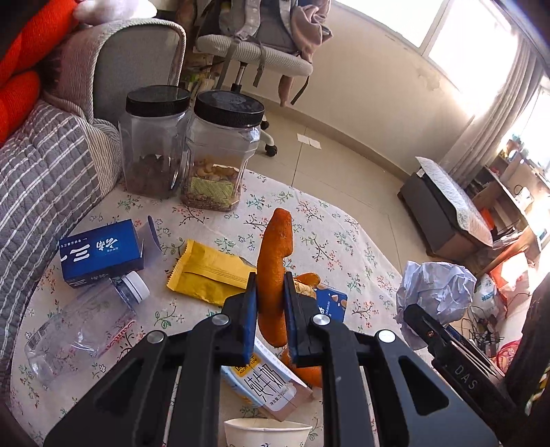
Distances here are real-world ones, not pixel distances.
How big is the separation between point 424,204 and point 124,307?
1.460 meters

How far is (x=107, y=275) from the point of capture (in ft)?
0.588

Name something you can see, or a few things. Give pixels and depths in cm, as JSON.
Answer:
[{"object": "floral tablecloth", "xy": [329, 240], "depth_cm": 36.7}]

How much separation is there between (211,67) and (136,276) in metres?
1.357

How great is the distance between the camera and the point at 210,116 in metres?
0.215

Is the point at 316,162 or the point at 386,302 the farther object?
the point at 316,162

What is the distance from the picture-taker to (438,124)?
119.2cm

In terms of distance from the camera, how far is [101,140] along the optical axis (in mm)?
207

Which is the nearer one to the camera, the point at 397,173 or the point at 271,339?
the point at 271,339

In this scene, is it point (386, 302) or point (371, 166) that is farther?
point (371, 166)

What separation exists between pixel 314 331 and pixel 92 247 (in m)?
0.238

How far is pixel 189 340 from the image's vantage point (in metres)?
0.061

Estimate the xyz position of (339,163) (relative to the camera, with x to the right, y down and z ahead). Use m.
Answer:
(0.447, -0.417, 1.282)

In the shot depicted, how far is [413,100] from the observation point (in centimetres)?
115.6

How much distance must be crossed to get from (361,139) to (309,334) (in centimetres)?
180.4

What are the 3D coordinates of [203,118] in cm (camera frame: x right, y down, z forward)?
(-8.0, -12.9, 21.9)

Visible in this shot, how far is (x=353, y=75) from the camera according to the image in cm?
118.0

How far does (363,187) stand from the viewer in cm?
119.0
